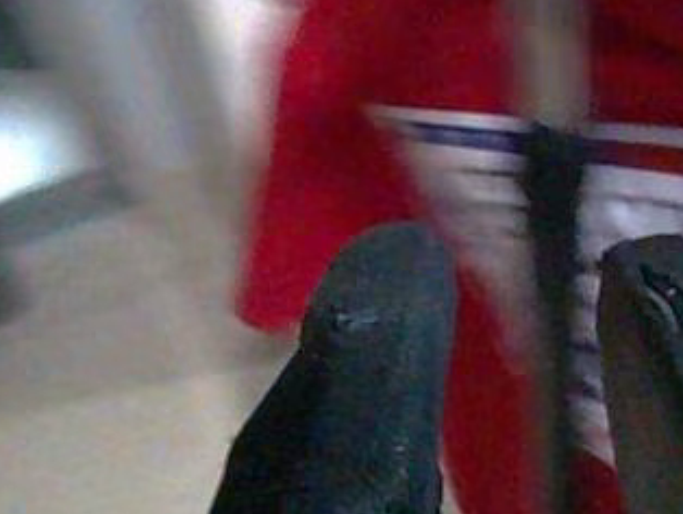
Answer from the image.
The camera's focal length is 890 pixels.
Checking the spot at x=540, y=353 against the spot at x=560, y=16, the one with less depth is the spot at x=560, y=16.
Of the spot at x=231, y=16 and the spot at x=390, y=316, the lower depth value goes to the spot at x=390, y=316.
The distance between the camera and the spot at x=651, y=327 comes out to 2.9 inches.
